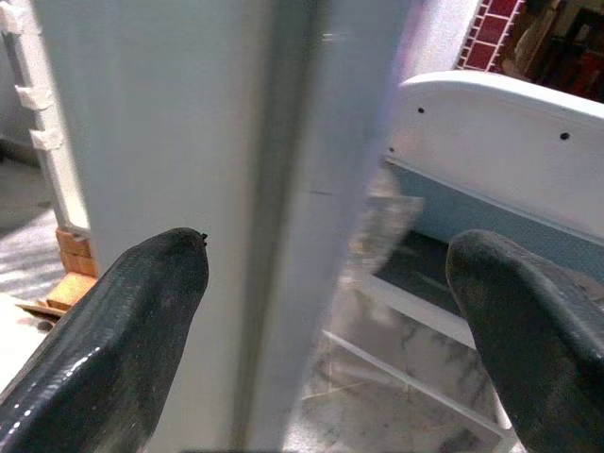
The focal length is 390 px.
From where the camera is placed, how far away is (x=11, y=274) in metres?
1.001

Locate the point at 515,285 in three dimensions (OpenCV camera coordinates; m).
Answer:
(0.041, 0.012, 0.074)

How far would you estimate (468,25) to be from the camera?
0.818 meters

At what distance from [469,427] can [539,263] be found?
3.291ft

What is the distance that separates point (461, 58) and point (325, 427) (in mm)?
871

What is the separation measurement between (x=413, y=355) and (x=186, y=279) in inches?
40.67

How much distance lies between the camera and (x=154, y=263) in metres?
0.073

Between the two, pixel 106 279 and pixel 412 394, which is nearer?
pixel 106 279

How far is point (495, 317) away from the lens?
0.081 meters

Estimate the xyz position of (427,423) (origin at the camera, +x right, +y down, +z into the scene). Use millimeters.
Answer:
(286, 465, 884)

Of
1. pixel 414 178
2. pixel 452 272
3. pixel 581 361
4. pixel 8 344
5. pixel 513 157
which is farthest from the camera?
pixel 8 344

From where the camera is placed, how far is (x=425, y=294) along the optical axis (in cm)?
64.1

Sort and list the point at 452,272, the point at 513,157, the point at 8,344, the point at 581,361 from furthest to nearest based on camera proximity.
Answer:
the point at 8,344 > the point at 513,157 > the point at 452,272 > the point at 581,361

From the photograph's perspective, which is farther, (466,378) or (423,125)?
(466,378)

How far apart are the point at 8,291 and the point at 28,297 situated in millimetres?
55

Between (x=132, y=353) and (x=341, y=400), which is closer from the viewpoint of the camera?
(x=132, y=353)

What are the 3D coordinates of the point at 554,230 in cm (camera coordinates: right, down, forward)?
(34.9, 1.1, 53.4)

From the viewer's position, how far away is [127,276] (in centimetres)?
6.9

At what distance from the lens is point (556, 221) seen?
1.667ft

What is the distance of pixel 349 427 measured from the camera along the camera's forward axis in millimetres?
851

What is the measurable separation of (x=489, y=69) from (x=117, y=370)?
38.23 inches

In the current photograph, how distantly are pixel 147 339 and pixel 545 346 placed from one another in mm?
68

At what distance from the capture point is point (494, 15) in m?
0.790
